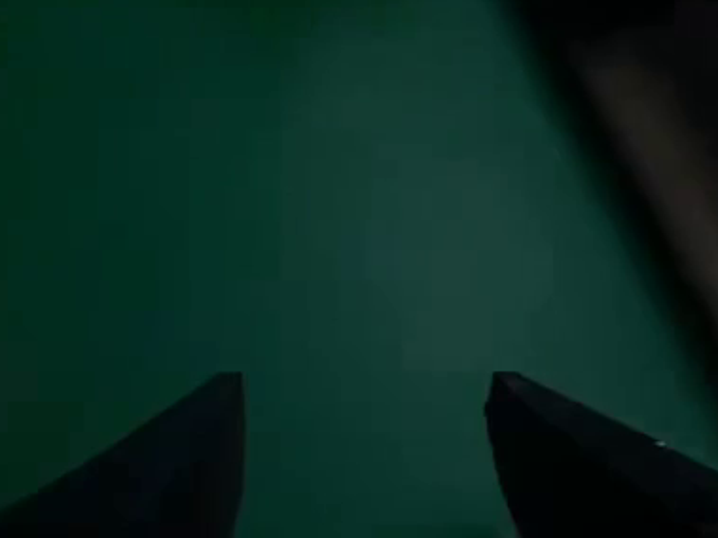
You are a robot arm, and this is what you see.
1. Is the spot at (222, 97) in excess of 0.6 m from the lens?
no
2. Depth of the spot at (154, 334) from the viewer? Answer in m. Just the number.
0.208
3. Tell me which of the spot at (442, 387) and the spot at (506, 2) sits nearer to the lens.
spot at (442, 387)
